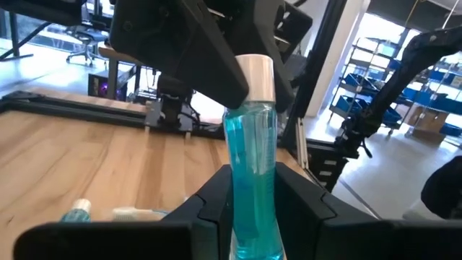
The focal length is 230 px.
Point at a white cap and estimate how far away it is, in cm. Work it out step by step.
Location: (255, 63)
Edge pixels: (253, 54), (257, 100)
Size in pixels = sqrt((257 - 253)^2 + (100 - 54)^2) = 46 px
True size: about 1.9 cm
Depth = focal length * true size / size in pixels = 230 * 1.9 / 46 = 9.5 cm
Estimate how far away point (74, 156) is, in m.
0.44
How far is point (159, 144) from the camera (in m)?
0.55
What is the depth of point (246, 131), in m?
0.09
